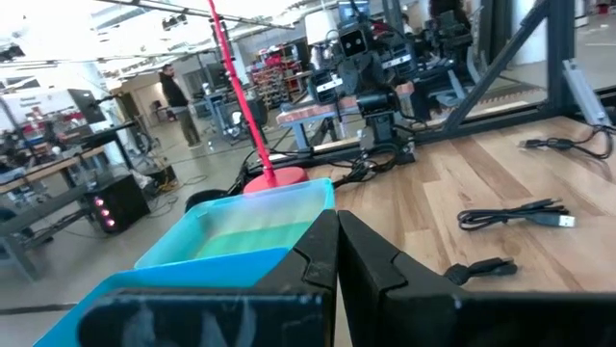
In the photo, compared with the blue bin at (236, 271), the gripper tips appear higher.
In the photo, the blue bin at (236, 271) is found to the left of the gripper.
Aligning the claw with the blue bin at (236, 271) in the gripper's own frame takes 0.094 metres to the left and 0.165 metres down.
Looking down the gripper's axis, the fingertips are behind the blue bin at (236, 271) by 0.197 metres.
